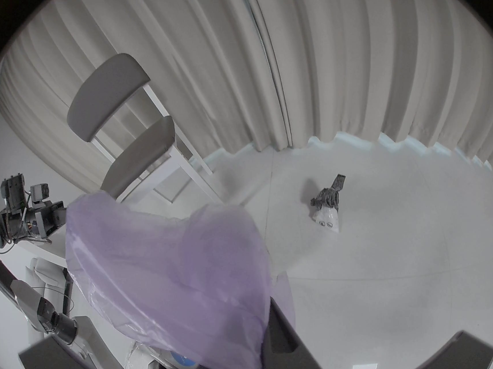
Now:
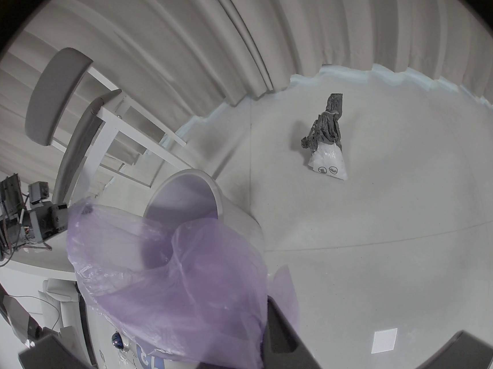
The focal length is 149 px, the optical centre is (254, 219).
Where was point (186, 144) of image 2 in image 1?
[212, 173]
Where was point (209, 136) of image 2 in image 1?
[235, 173]
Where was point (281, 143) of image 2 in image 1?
[294, 195]
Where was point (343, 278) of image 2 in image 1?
[326, 302]
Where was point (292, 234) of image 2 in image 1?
[293, 266]
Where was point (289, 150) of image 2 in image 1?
[300, 202]
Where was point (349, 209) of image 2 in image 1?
[336, 254]
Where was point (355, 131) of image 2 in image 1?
[350, 195]
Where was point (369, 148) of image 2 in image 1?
[358, 209]
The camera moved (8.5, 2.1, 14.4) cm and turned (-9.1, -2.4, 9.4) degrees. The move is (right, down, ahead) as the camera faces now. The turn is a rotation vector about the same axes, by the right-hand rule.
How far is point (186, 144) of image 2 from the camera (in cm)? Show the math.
Same point in image 1: (212, 173)
Lens distortion: too large to triangulate
Depth ≈ 70.7 cm
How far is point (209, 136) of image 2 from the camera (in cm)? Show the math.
Same point in image 1: (235, 173)
Lens distortion: too large to triangulate
Depth ≈ 63.9 cm
